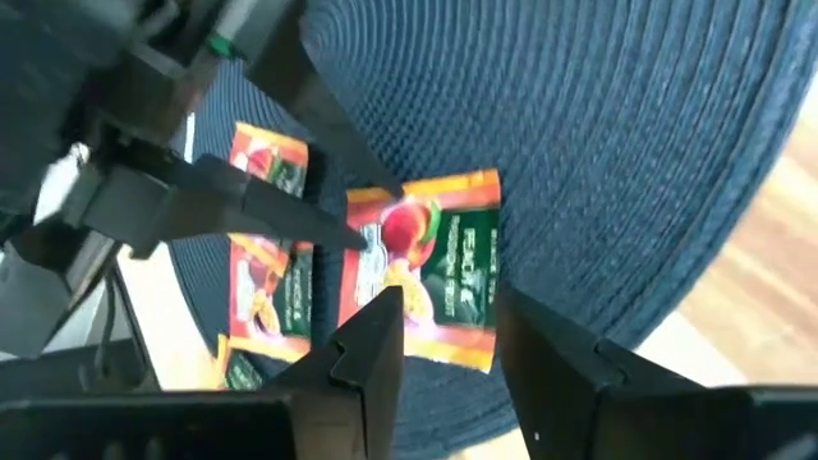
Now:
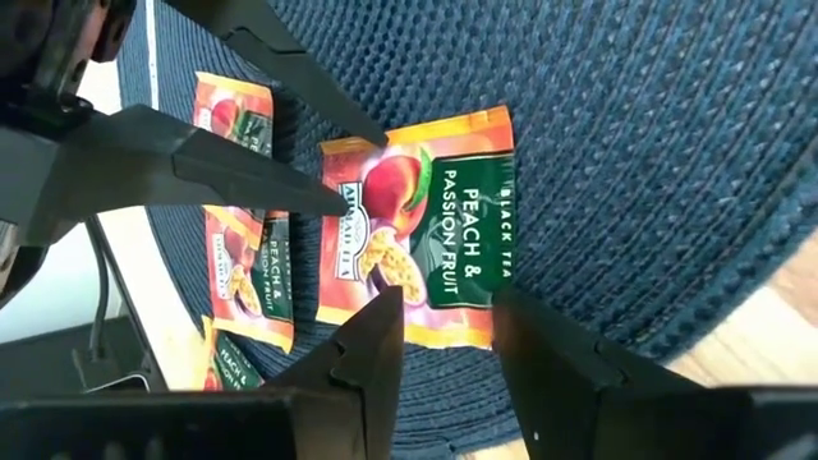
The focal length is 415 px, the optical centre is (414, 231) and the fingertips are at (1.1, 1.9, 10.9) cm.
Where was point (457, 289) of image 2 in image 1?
[454, 310]
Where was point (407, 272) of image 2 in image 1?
[417, 296]
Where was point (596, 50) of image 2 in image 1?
[563, 141]
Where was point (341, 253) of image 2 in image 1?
[361, 282]
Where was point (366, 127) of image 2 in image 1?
[386, 179]
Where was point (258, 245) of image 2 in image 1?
[283, 273]
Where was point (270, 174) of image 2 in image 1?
[310, 214]
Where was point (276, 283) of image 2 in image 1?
[297, 306]
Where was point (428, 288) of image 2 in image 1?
[434, 309]
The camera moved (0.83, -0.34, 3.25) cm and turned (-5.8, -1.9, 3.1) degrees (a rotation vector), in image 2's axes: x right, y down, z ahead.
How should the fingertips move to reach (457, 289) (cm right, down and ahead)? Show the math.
Same point in image 1: (454, 310)
Lens distortion: small
With the camera's turn undone = (454, 310) rotated by (5.8, 1.9, -3.1) degrees = (470, 265)
Shift in y = 265 - 289 = -24 px
Pixels from centre = 265 - 231 = 34 px
Depth = (focal length · move down - pixels from centre · move ahead) / shift = (415 · (-0.34) - 34 · 3.25) / (-24) = (-141.1 - 110.5) / (-24) = -251.6 / (-24) = 10.5 cm
Right of the camera = (x - centre x) · depth / focal length = (457 - 414) · 10.5 / 415 = 1.1 cm
Down from the camera = (y - centre y) · depth / focal length = (289 - 231) · 10.5 / 415 = 1.5 cm
From the fingertips = (right, down, depth) - fingertips = (1.1, 1.5, 10.5) - (1.1, 1.9, 10.9) = (0.0, -0.4, -0.4) cm
Between the fingers? yes
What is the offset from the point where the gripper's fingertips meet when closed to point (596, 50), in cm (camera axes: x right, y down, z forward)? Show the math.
Same point in image 1: (563, 141)
Lens distortion: small
With the camera's turn undone = (563, 141) rotated by (5.8, 1.9, -3.1) degrees = (577, 86)
Shift in y = 86 - 50 = 36 px
Pixels from centre = 86 - 231 = -145 px
Depth = (focal length · move down - pixels from centre · move ahead) / shift = (415 · (-0.34) - (-145) · 3.25) / 36 = (-141.1 - (-471.25)) / 36 = 330.15 / 36 = 9.2 cm
Right of the camera = (x - centre x) · depth / focal length = (596 - 414) · 9.2 / 415 = 4.0 cm
Down from the camera = (y - centre y) · depth / focal length = (50 - 231) · 9.2 / 415 = -4.0 cm
From the fingertips = (right, down, depth) - fingertips = (4.0, -4.0, 9.2) - (1.1, 1.9, 10.9) = (2.9, -5.9, -1.7) cm
Between the fingers? no
